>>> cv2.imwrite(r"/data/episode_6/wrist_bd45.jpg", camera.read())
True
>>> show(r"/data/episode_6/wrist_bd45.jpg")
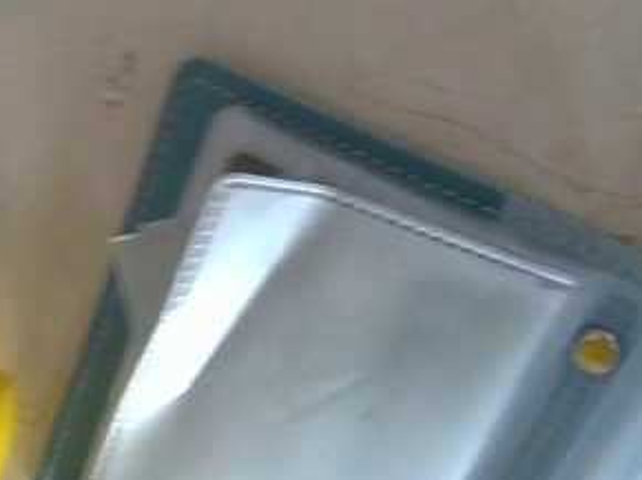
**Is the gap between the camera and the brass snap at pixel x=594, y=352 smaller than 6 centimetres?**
no

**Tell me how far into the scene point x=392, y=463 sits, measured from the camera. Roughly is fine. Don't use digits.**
thirteen centimetres

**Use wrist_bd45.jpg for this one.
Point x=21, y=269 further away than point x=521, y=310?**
yes

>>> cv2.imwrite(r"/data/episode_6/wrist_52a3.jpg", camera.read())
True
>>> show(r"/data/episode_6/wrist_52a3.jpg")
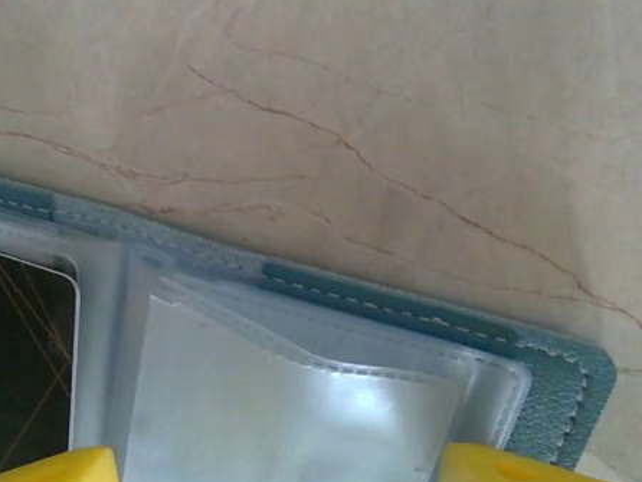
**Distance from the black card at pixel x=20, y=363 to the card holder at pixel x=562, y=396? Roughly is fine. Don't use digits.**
ten centimetres

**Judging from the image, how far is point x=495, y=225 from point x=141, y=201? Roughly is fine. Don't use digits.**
six centimetres

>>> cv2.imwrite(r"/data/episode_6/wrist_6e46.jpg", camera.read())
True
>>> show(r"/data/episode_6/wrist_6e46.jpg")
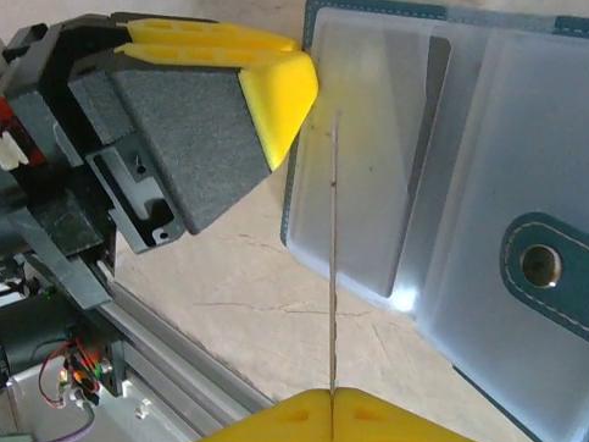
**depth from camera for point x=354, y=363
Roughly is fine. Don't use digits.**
twenty-one centimetres

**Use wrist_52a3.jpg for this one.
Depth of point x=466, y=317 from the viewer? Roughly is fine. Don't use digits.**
nine centimetres

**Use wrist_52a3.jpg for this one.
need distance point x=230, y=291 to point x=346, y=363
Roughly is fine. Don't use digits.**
two centimetres

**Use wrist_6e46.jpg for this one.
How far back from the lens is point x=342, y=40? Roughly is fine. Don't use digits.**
seventeen centimetres

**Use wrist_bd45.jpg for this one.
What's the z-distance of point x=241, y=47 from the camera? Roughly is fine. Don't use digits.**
fifteen centimetres

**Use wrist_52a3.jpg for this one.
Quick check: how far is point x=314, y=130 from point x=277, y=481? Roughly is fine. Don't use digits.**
six centimetres

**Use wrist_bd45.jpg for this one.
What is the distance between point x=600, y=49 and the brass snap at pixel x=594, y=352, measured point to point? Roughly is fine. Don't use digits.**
four centimetres

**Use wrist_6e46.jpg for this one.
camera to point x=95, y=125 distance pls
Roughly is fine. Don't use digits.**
fourteen centimetres

